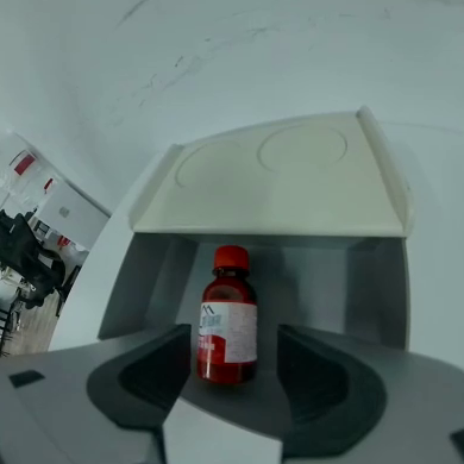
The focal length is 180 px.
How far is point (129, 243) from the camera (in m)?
0.179
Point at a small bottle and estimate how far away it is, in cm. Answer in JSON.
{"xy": [226, 353], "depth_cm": 10.7}
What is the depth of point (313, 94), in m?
0.217
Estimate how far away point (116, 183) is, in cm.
69.6
